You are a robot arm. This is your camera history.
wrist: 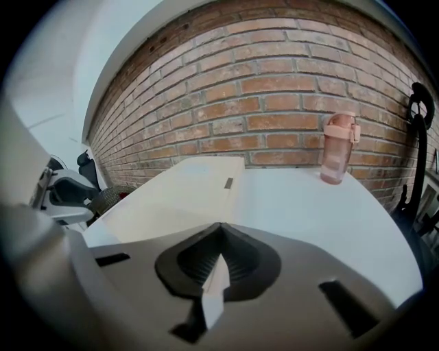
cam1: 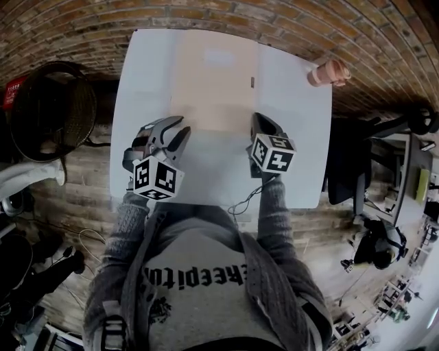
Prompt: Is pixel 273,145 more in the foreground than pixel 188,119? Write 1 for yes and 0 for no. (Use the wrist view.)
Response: 1

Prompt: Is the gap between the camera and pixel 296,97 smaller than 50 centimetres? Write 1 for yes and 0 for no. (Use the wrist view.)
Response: 1

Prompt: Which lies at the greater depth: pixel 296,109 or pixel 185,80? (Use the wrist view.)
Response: pixel 185,80

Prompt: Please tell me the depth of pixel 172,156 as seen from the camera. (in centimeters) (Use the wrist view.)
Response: 46.9

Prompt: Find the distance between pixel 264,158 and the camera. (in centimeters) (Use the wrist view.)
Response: 34.1

